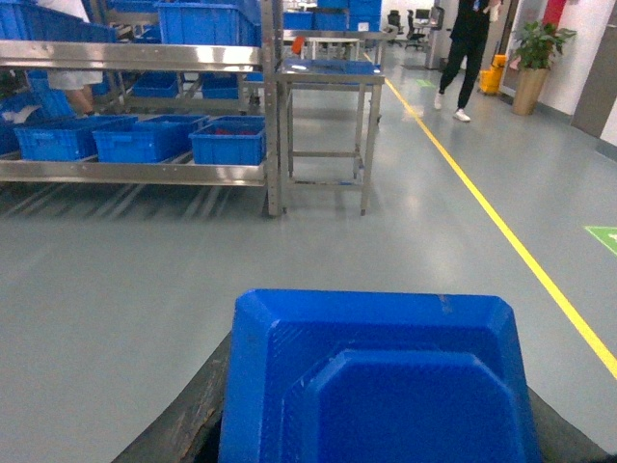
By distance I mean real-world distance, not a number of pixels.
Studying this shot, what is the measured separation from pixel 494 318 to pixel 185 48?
75.93 inches

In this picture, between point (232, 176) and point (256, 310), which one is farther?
point (232, 176)

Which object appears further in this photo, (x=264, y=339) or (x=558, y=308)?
(x=558, y=308)

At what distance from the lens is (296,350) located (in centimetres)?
6.0

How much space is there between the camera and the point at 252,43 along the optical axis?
198.3 cm

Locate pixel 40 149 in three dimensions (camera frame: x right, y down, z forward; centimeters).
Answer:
(-145.4, -48.7, 202.9)

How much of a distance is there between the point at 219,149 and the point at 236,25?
0.578m

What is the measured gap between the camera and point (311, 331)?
0.061 metres

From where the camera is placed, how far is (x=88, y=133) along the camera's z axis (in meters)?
2.063

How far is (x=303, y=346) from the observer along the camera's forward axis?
60mm

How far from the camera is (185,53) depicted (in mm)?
1694

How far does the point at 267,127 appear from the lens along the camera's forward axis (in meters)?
2.021

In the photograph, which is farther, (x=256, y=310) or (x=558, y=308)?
(x=558, y=308)

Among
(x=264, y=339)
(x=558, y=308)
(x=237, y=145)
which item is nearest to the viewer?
(x=264, y=339)

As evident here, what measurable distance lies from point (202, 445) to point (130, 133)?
2188 millimetres

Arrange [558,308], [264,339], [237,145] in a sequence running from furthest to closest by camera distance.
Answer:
[237,145] > [558,308] > [264,339]

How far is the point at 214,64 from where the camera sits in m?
1.718

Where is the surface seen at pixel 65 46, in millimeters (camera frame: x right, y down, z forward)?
(-1092, -846, 1676)

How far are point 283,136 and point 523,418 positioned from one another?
216.7cm

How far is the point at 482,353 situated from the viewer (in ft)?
0.210

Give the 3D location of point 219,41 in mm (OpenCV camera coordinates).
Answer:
(-429, -875, 1694)

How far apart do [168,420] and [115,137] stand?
87.35 inches
